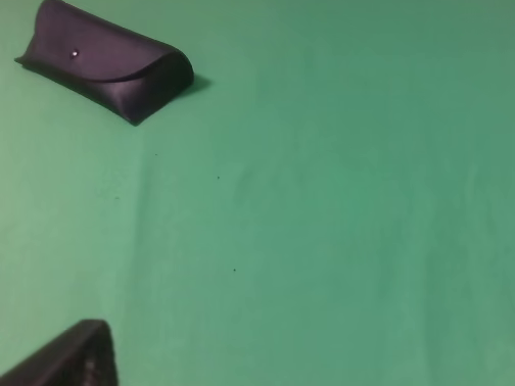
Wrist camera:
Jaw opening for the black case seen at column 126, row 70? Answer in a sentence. The breadth of the black case seen at column 126, row 70 is about 6.8 centimeters.
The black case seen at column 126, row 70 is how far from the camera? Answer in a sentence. The camera is separated from the black case seen at column 126, row 70 by 52.3 centimeters.
